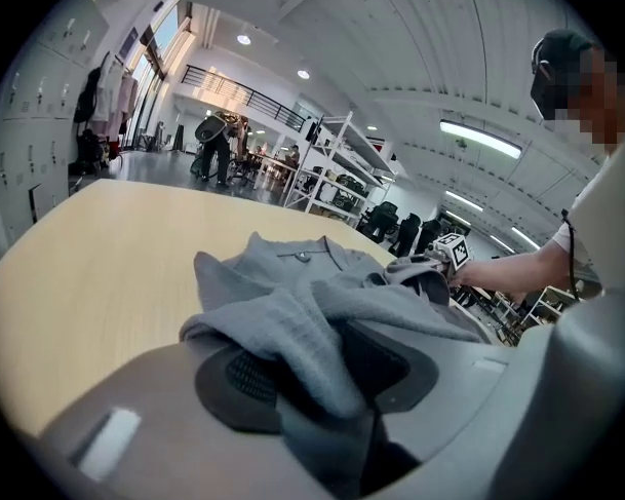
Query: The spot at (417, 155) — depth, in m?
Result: 3.21
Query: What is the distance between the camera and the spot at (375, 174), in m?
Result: 3.41
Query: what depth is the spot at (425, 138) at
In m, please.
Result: 2.39
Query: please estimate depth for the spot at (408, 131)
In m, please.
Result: 2.51
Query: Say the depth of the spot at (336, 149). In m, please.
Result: 1.82
